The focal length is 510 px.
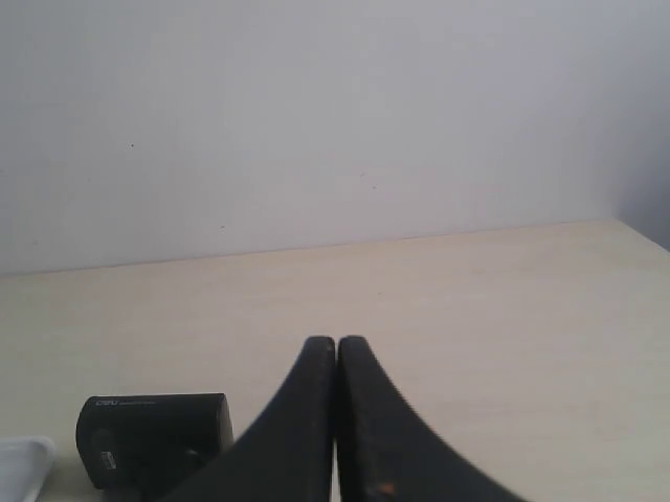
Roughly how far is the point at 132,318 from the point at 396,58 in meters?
0.404

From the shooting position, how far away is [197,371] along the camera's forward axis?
1.547ft

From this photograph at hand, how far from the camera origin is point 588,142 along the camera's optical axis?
24.95 inches

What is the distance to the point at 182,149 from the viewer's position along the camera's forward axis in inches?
23.69

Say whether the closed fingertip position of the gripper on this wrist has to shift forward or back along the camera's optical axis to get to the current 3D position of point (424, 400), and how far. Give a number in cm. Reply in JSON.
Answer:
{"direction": "forward", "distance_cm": 29.5}

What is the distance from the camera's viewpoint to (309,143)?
1.997 ft

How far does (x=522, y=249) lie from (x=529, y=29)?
0.828 ft

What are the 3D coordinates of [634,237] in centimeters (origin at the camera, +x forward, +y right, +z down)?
(64.0, 37.0, 0.9)

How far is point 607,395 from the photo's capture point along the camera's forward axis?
405 mm

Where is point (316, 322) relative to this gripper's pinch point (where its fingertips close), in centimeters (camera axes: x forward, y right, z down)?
(40.7, -1.9, 6.0)

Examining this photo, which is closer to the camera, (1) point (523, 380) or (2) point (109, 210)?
(1) point (523, 380)

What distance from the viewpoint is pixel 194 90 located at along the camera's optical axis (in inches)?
22.44

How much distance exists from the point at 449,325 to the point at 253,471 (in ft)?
1.506

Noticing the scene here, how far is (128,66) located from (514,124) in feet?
1.444

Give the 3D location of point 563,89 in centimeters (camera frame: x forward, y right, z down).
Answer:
(59.8, 26.4, -16.3)

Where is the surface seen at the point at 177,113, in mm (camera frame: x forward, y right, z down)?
(581, -175, -132)

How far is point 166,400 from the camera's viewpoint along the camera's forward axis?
328mm

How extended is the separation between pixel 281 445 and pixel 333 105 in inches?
21.38

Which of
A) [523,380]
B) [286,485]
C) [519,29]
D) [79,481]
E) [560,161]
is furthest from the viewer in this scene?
[560,161]

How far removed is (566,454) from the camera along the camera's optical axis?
0.359 meters

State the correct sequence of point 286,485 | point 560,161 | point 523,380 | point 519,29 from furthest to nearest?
point 560,161 > point 519,29 > point 523,380 > point 286,485

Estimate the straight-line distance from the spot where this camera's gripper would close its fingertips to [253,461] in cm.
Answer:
5.2

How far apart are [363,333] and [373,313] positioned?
3.6 centimetres

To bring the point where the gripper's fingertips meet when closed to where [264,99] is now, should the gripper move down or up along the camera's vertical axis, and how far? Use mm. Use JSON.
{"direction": "up", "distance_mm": 181}

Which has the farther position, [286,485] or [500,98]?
[500,98]

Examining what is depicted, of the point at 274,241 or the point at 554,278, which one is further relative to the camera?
the point at 274,241

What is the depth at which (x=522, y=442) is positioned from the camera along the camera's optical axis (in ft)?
1.215
